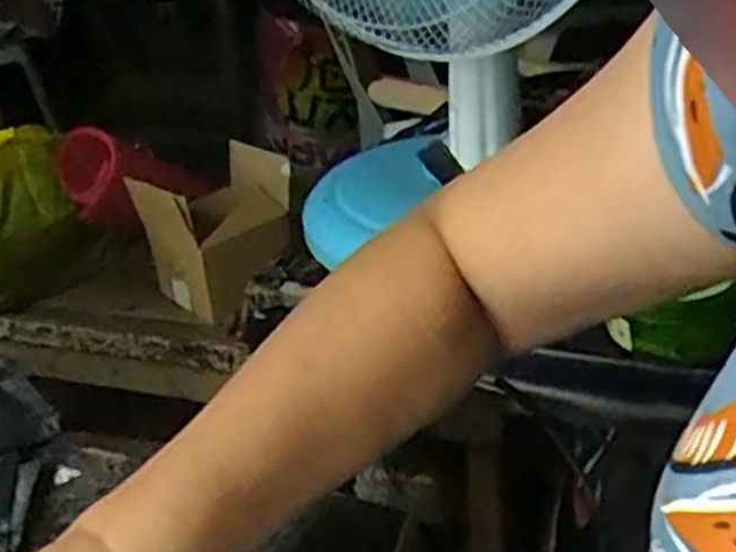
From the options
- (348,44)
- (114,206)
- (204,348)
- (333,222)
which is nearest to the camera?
(333,222)

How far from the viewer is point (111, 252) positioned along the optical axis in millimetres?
1215

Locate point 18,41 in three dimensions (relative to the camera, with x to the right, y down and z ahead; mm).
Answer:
(-795, -533, 2003)

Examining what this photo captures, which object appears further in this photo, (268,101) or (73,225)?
(268,101)

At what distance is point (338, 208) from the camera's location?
2.631ft

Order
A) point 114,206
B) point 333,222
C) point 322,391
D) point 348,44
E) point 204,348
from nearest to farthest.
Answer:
1. point 322,391
2. point 333,222
3. point 204,348
4. point 114,206
5. point 348,44

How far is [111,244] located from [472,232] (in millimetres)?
935

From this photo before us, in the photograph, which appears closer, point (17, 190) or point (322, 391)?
point (322, 391)

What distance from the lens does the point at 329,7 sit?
68.7 cm

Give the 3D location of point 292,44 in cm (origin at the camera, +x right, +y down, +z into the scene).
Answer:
(-16.9, -51.7, 196.3)

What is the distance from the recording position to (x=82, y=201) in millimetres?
1088

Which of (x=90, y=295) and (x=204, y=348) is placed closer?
(x=204, y=348)

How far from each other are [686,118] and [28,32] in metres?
2.02

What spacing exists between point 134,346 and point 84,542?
0.80 meters

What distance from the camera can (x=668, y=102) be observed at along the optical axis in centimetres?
26.4

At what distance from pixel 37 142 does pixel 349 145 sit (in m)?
1.09

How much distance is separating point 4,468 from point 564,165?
1.035 ft

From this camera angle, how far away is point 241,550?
31.4 centimetres

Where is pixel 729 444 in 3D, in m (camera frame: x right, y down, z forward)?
(0.098, 0.046, 0.240)

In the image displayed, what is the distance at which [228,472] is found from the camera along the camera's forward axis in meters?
0.32

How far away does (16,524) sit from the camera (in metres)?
0.42

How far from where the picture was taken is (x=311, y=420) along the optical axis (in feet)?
1.09

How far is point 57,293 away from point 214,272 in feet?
0.98
